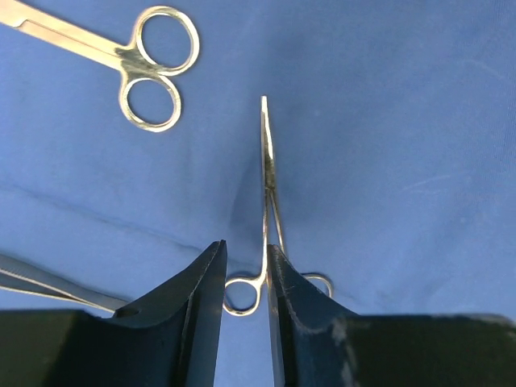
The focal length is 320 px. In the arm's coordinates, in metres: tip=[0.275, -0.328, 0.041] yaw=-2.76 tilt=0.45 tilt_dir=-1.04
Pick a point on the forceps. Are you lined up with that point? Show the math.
Forceps: at (266, 178)
Where the gripper would land: (250, 225)
Error right in the image: about 0.009 m
Error up in the image: about 0.027 m
Image right, in the arm's axes = (cos(yaw), sin(yaw)) = (cos(-2.76), sin(-2.76)) = (-0.928, -0.372)
Image up, in the arm's axes = (-sin(yaw), cos(yaw)) = (0.372, -0.928)
Move = error right * image right + error up * image up = 0.009 * (-0.928, -0.372) + 0.027 * (0.372, -0.928) = (0.002, -0.028) m
New position = tip + move = (0.275, -0.328) + (0.002, -0.028) = (0.277, -0.356) m
Distance to move = sqrt(0.002^2 + (-0.028)^2) = 0.028 m
Lined up (within 0.02 m)? 0.028 >= 0.02, so no
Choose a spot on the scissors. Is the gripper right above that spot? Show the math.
Scissors: at (154, 68)
Where the gripper would land: (250, 225)
Error right in the image: about -0.041 m
Error up in the image: about 0.078 m
Image right, in the arm's axes = (cos(yaw), sin(yaw)) = (cos(-2.76), sin(-2.76)) = (-0.928, -0.372)
Image up, in the arm's axes = (-sin(yaw), cos(yaw)) = (0.372, -0.928)
Move = error right * image right + error up * image up = -0.041 * (-0.928, -0.372) + 0.078 * (0.372, -0.928) = (0.067, -0.057) m
New position = tip + move = (0.275, -0.328) + (0.067, -0.057) = (0.342, -0.385) m
Distance to move = sqrt(0.067^2 + (-0.057)^2) = 0.088 m
Lined up (within 0.02 m)? 0.088 >= 0.02, so no
